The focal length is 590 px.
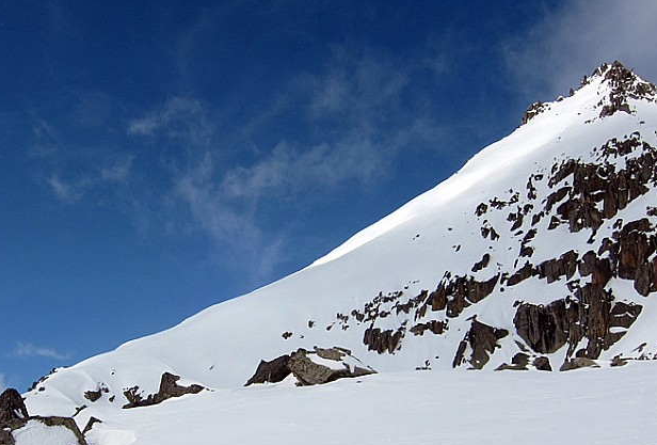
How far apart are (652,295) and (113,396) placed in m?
64.3

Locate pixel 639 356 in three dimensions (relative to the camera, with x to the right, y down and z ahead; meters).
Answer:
(26.23, 11.36, 50.05)

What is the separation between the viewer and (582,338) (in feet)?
209

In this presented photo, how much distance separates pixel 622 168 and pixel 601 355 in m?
30.2

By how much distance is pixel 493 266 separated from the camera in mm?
80067

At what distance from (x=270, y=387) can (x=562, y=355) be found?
157ft

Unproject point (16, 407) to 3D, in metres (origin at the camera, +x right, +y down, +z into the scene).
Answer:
(-13.38, 7.91, 24.68)

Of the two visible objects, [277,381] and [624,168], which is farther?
[624,168]

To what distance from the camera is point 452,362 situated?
70162 mm

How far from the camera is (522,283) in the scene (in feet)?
247

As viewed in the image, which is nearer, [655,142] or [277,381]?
[277,381]

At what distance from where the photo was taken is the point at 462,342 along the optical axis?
234 feet

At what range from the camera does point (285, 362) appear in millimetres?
29666

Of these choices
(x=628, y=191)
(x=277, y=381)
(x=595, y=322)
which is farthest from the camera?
(x=628, y=191)

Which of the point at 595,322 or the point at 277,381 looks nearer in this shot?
the point at 277,381

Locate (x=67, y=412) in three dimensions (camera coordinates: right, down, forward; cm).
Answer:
(-2773, 2018, 6134)

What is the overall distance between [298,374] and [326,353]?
170 cm

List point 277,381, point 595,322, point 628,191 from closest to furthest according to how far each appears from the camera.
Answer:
point 277,381 → point 595,322 → point 628,191

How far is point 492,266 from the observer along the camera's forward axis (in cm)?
8013

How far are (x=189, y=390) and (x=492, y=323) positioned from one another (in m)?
45.6

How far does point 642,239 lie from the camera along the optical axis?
6788 centimetres

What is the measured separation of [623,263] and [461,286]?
20.3 metres

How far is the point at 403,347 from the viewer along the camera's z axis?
77226 millimetres
